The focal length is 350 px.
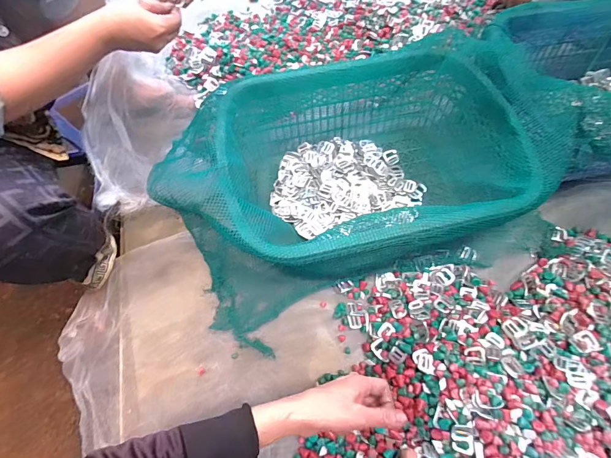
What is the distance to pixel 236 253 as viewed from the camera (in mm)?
575

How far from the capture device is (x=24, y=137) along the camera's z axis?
55.7 cm

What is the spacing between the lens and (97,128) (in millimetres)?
581

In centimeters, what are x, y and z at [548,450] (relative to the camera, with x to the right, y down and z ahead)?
(29.9, 27.3, 43.2)

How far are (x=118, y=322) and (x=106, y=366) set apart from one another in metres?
0.066

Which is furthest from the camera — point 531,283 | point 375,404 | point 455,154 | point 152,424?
point 455,154

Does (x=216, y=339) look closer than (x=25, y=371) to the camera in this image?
Yes

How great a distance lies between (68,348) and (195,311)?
0.724ft

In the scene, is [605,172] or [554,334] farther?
[605,172]

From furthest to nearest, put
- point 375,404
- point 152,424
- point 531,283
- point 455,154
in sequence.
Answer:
point 455,154
point 531,283
point 152,424
point 375,404

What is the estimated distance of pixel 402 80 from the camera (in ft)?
2.142

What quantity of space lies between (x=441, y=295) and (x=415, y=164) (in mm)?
284

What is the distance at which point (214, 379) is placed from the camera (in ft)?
1.741

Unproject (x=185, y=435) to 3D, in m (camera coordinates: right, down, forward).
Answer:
(-0.114, 0.197, 0.335)

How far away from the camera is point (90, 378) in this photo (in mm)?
553

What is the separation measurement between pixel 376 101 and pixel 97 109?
49.4cm

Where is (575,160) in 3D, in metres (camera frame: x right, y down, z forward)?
(0.391, -0.099, 0.508)

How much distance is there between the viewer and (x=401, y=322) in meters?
0.540

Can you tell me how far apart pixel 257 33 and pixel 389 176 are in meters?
0.540

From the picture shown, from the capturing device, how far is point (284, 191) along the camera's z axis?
651mm

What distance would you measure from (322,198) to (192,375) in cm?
35.7

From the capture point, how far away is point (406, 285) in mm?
574
